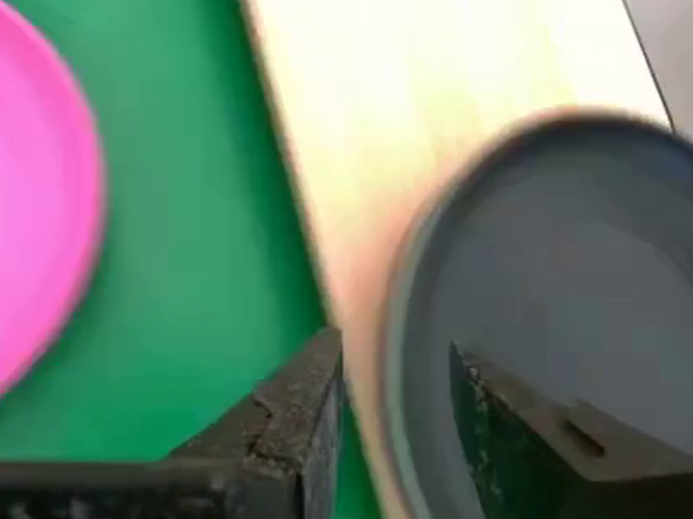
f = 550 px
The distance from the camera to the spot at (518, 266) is 216 mm.
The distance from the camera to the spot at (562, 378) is 215 mm.
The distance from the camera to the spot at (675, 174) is 230 mm.
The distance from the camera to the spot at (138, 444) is 208 mm.
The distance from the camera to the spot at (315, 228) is 205 mm.
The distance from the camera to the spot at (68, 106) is 209 mm.
